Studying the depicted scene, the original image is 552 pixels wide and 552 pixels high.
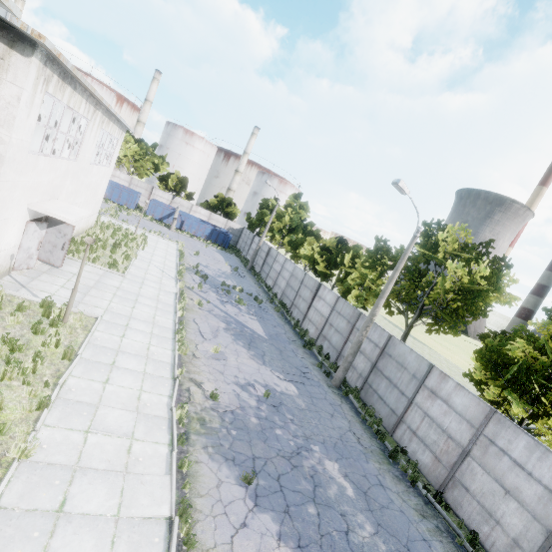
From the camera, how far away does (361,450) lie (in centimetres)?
1188

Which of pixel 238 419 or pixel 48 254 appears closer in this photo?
pixel 238 419

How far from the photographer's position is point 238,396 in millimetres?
11483

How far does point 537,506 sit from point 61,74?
20041 mm

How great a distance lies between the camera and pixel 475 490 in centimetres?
1042

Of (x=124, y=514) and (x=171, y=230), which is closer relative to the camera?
(x=124, y=514)

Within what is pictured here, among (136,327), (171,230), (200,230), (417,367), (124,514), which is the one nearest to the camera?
(124,514)

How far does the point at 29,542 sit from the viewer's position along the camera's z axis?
497cm

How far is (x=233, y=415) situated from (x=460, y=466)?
8227 millimetres

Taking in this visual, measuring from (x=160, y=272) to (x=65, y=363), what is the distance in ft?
43.3

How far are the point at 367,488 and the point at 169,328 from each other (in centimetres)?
997

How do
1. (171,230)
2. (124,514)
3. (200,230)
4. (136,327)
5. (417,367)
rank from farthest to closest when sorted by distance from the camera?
(200,230) → (171,230) → (417,367) → (136,327) → (124,514)

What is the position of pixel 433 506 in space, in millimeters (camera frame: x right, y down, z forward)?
(5321, 7802, 10566)

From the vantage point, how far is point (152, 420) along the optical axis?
28.4 feet

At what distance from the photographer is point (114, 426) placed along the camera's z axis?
784 cm

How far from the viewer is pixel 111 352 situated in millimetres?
10773

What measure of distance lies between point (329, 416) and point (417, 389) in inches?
157

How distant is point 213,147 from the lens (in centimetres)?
7849

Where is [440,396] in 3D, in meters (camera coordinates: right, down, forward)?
(6.59, 4.86, 12.69)

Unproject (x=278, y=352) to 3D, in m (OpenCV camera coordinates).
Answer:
(0.15, 4.29, 17.56)

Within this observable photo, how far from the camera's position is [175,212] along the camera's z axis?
42568 mm

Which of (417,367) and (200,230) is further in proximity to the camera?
(200,230)

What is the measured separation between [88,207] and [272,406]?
18.2 metres
